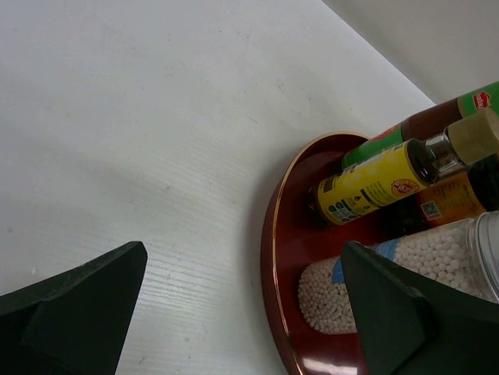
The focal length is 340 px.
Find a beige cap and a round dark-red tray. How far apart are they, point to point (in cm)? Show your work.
Beige cap: pixel (477, 135), depth ≈ 20.1 cm
Round dark-red tray: pixel (324, 364), depth ≈ 26.5 cm
Difference in the image plane ≈ 18.5 cm
Depth difference = 26.5 − 20.1 = 6.4 cm
Straight-line distance = √(difference in the image plane² + depth difference²) = √(18.5² + 6.4²) = 19.6 cm
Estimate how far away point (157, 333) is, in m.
0.20
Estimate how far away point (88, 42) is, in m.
0.23
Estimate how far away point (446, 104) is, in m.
0.26
